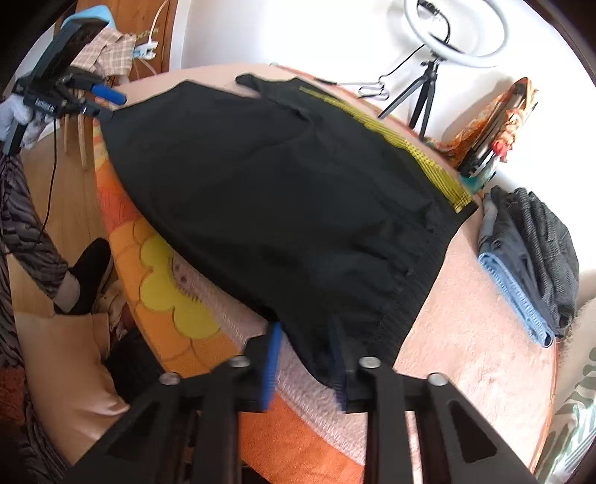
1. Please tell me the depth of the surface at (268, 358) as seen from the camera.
roughly 82 millimetres
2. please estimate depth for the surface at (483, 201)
roughly 362 millimetres
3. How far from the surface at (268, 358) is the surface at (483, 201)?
roughly 512 millimetres
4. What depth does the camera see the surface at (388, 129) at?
roughly 363 millimetres
